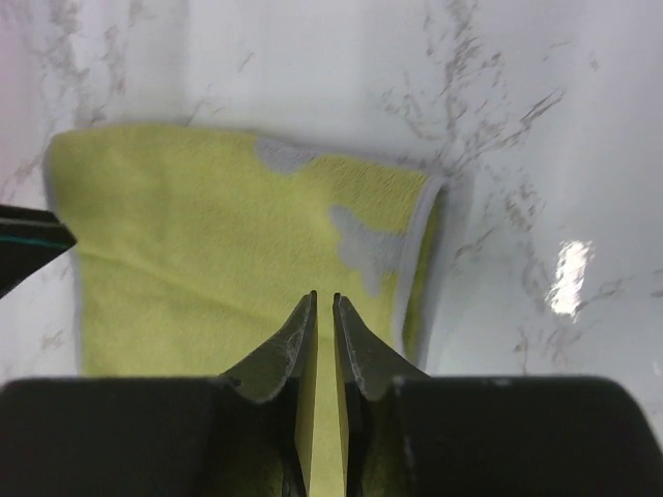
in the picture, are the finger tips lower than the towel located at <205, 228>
Yes.
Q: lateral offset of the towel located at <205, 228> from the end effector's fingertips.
I'd say 69 mm left.
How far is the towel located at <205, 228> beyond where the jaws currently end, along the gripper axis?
Still 80 mm.
